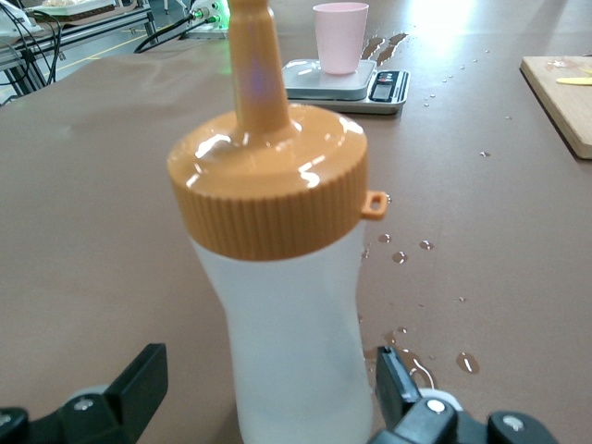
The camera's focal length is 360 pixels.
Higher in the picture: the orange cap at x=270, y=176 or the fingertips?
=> The orange cap at x=270, y=176.
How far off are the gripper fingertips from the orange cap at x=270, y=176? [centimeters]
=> 11.4cm.
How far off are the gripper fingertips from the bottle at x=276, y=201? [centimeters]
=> 11.2cm.
